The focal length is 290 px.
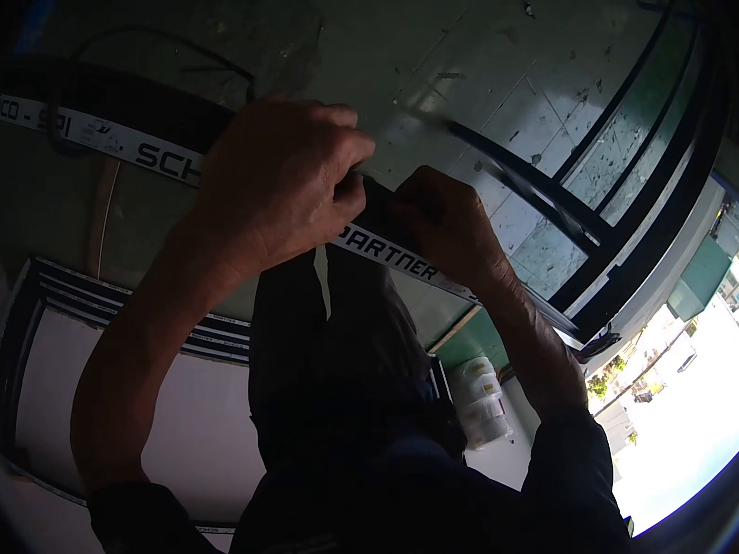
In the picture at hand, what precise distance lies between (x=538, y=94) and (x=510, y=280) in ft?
4.270

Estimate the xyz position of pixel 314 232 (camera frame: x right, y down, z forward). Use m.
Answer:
(-0.030, -0.024, 0.154)

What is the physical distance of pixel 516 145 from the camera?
1.138 meters

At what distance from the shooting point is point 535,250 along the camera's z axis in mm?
1718

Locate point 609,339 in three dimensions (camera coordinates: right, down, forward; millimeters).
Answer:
(4396, 1149, 3740)

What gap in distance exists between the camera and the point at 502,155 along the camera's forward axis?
86.3cm

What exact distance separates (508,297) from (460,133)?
3.372ft

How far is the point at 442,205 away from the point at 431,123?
0.955m

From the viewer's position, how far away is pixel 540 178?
2.292 ft

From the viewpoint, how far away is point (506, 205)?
1374 mm

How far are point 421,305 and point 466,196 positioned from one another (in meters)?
1.859

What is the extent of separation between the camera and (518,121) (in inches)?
41.20

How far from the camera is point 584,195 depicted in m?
1.479

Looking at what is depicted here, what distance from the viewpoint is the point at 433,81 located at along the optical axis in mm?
874

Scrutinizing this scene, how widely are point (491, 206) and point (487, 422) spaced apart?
1803mm

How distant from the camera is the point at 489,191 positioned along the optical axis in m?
1.281

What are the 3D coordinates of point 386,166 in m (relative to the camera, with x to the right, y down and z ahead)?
(0.066, -0.438, 1.071)
